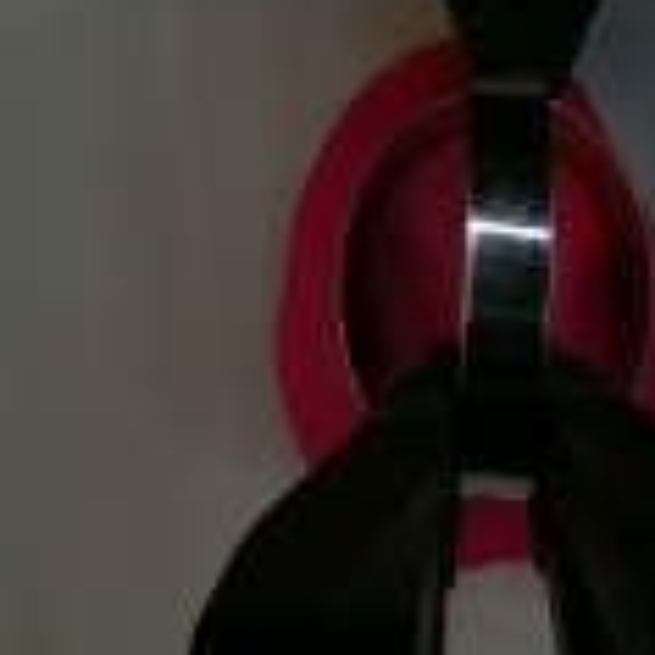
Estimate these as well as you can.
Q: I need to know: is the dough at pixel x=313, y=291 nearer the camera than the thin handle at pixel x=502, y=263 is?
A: no
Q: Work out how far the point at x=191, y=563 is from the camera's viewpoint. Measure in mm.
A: around 205 millimetres
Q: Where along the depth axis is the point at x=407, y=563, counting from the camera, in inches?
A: around 3.3 inches
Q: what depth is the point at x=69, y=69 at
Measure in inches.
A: around 7.9 inches
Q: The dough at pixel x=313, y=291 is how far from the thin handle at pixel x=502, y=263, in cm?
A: around 9.6 centimetres
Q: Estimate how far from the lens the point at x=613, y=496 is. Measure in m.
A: around 0.088 metres
